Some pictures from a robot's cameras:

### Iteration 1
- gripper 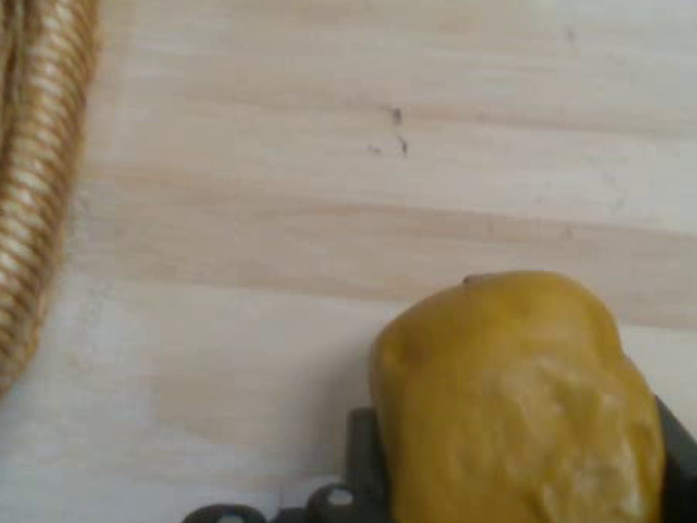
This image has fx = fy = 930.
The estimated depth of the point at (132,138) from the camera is 23.5 cm.
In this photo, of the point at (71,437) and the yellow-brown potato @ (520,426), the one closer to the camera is the yellow-brown potato @ (520,426).
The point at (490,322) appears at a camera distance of 15.7 cm.

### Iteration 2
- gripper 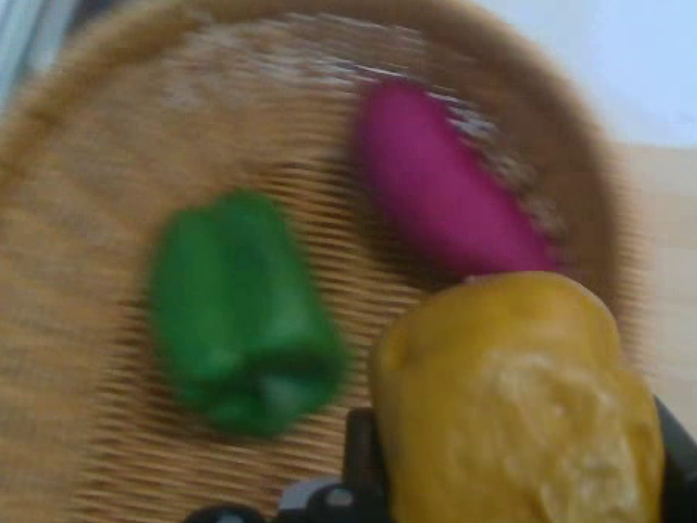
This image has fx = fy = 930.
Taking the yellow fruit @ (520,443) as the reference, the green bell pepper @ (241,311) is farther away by 18.1 cm.
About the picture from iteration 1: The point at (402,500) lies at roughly 14.8 cm from the camera.
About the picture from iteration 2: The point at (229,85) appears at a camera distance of 41.2 cm.
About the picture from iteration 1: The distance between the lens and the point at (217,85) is 23.7 cm.
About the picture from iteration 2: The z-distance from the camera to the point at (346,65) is 40.2 cm.
